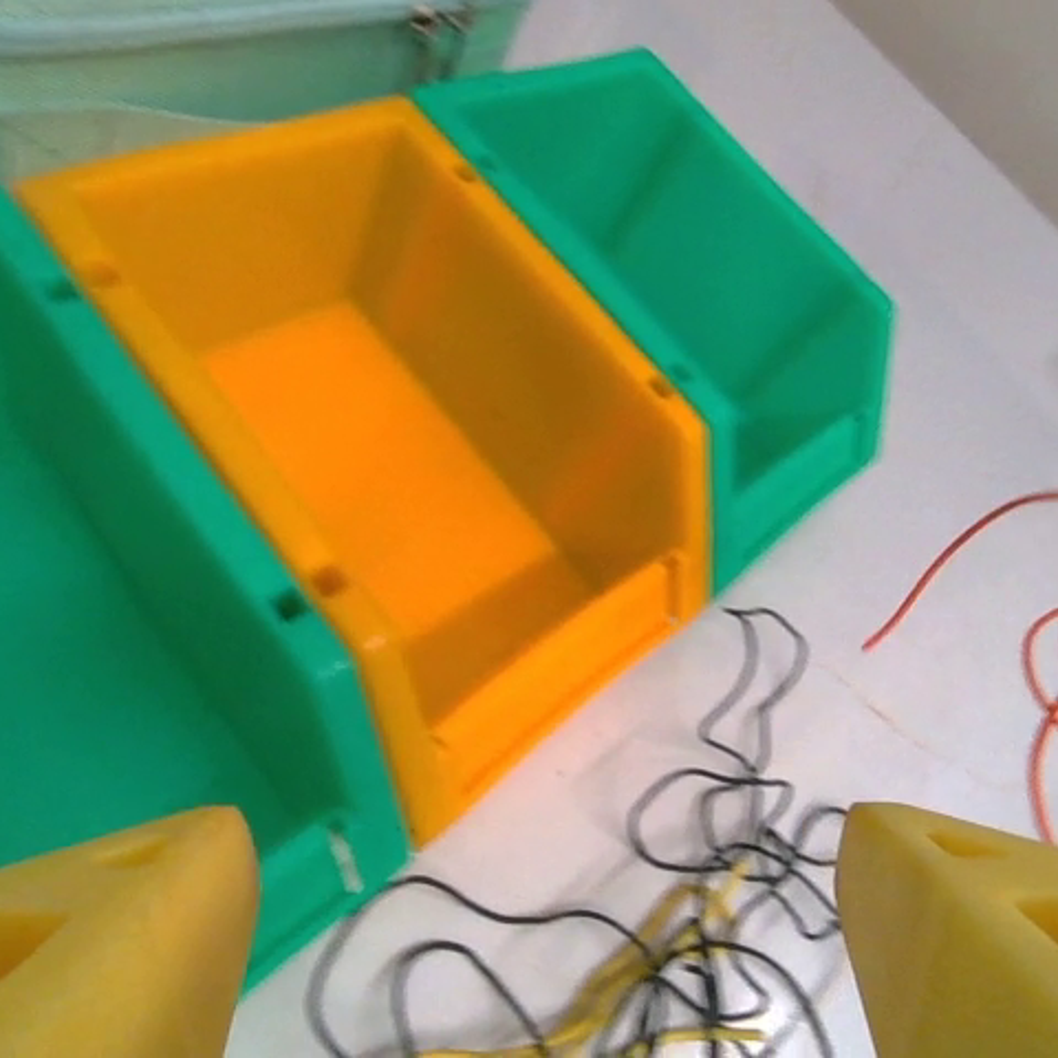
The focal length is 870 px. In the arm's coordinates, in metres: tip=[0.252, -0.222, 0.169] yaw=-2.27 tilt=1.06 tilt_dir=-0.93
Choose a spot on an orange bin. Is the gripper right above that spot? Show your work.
Orange bin: at (472, 468)
Where the gripper would land: (310, 978)
Error right in the picture ≈ 0.033 m
Error up in the picture ≈ 0.158 m
Picture right, in the arm's axes = (cos(yaw), sin(yaw)) = (cos(-2.27), sin(-2.27)) = (-0.644, -0.765)
Picture up, in the arm's axes = (-sin(yaw), cos(yaw)) = (0.765, -0.644)
Move = error right × picture right + error up × picture up = 0.033 × (-0.644, -0.765) + 0.158 × (0.765, -0.644) = (0.100, -0.127) m
Goal = tip + move = (0.252, -0.222) + (0.100, -0.127) = (0.352, -0.349) m
Distance to move = √(0.100² + (-0.127)²) = 0.162 m
Lined up (within 0.02 m)? 0.162 ≥ 0.02, so no
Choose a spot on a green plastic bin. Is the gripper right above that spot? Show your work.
Green plastic bin: at (668, 221)
Where the gripper would land: (310, 978)
Error right in the picture ≈ 0.098 m
Error up in the picture ≈ 0.270 m
Picture right, in the arm's axes = (cos(yaw), sin(yaw)) = (cos(-2.27), sin(-2.27)) = (-0.644, -0.765)
Picture up, in the arm's axes = (-sin(yaw), cos(yaw)) = (0.765, -0.644)
Move = error right × picture right + error up × picture up = 0.098 × (-0.644, -0.765) + 0.270 × (0.765, -0.644) = (0.143, -0.249) m
Goal = tip + move = (0.252, -0.222) + (0.143, -0.249) = (0.395, -0.471) m
Distance to move = √(0.143² + (-0.249)²) = 0.287 m
Lined up (within 0.02 m)? 0.287 ≥ 0.02, so no
